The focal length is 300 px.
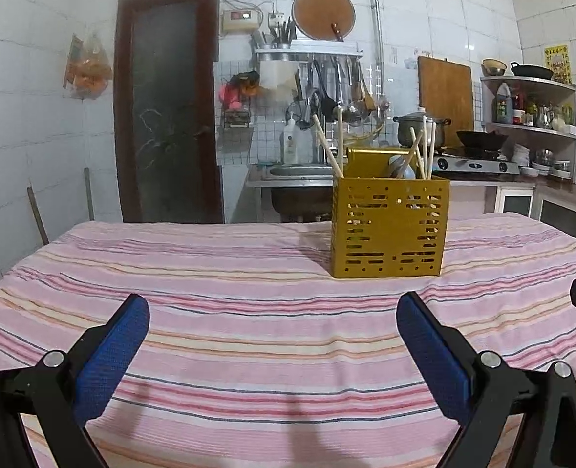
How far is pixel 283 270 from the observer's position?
39.8 cm

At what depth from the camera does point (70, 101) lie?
127.7 centimetres

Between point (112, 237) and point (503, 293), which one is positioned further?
point (112, 237)

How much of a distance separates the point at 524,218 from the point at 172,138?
65.58 inches

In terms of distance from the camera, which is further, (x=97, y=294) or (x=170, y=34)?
(x=170, y=34)

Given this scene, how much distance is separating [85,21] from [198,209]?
1.473 meters

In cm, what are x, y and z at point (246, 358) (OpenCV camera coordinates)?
(-3.4, 10.6, 23.9)

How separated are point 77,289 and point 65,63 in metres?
1.647

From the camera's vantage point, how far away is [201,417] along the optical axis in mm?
175

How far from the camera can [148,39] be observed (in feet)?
4.433

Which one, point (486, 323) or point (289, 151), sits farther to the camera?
point (289, 151)

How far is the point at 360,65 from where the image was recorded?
1.464 m

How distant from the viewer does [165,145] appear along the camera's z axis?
5.166ft

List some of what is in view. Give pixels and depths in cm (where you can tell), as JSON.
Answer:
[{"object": "yellow perforated utensil holder", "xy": [390, 231], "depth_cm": 36.3}, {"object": "sink", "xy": [296, 172]}, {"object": "dark door", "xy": [169, 106], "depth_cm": 150.2}, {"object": "pink striped tablecloth", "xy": [247, 341], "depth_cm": 26.1}]

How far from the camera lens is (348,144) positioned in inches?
61.89

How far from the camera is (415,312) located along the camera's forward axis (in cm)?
9.5

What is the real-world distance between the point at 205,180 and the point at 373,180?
144.4cm

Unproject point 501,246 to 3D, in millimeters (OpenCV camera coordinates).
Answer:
(378, 30, 435)
